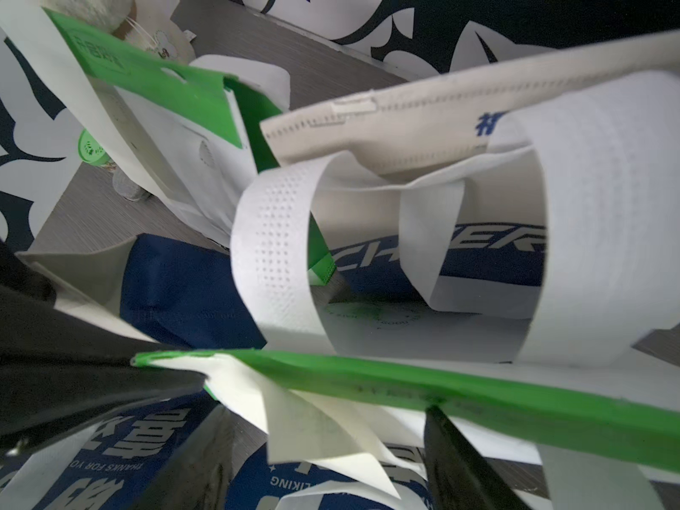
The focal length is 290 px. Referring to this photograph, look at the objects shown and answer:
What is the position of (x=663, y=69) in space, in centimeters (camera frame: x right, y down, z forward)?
(8.1, -4.3, 7.4)

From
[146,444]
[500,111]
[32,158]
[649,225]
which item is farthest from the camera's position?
[32,158]

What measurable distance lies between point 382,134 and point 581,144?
52 millimetres

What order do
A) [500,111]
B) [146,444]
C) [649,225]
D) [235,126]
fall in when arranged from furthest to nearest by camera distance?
[146,444], [235,126], [500,111], [649,225]

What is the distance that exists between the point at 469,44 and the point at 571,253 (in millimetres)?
341

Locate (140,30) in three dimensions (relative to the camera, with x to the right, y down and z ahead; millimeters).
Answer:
(-252, -263, 357)

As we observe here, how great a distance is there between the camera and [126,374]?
0.10m

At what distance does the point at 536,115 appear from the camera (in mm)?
77

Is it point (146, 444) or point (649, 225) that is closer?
point (649, 225)

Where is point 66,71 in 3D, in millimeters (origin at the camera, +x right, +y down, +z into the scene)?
(-167, -105, 172)

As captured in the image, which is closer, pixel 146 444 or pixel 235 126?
pixel 235 126

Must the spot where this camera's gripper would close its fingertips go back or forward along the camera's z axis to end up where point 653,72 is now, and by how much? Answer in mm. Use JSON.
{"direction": "back", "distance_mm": 22}

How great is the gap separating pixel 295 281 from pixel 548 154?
72 mm

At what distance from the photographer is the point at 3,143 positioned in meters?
0.46

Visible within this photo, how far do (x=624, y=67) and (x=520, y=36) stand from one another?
275 millimetres

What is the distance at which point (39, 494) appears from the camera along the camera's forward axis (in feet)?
0.67

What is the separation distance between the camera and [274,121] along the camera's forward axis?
9.2cm

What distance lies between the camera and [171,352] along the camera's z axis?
0.10 metres

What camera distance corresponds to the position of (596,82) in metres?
0.08

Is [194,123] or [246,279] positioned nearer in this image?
[246,279]

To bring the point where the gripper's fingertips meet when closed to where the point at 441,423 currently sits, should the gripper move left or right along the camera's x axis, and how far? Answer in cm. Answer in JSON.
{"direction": "right", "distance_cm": 3.0}

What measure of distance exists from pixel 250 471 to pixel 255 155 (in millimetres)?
248

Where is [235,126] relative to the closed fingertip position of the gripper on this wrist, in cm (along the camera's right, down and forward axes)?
(-4.9, -10.8, 4.1)

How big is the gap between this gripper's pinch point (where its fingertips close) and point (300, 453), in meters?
0.02

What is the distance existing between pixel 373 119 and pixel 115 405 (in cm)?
12.6

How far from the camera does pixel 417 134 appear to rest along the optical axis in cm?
9.4

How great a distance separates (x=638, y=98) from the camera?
0.07m
